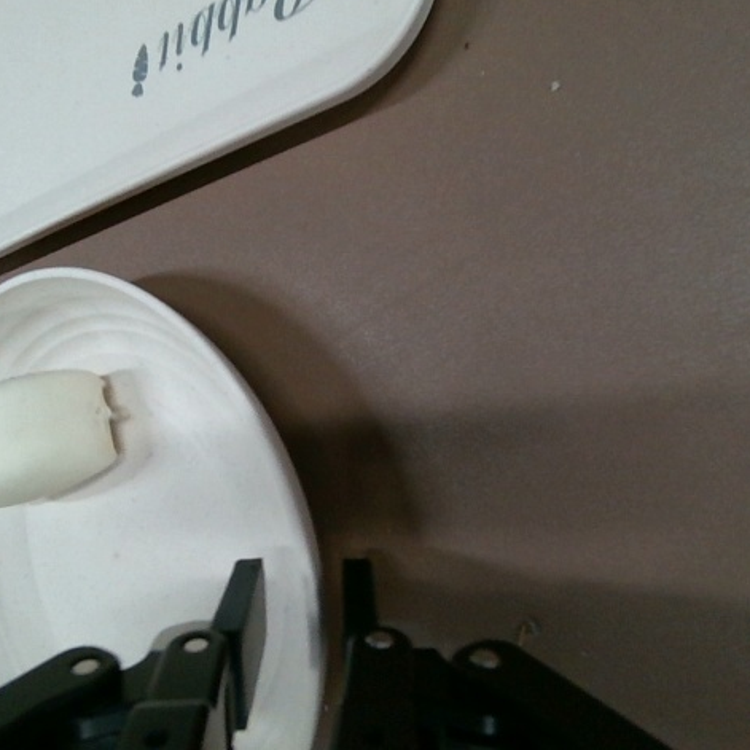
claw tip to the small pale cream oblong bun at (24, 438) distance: 95 millimetres
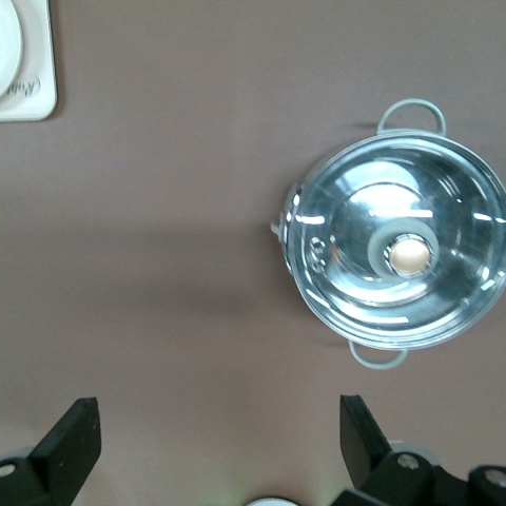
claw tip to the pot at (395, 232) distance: 298 millimetres
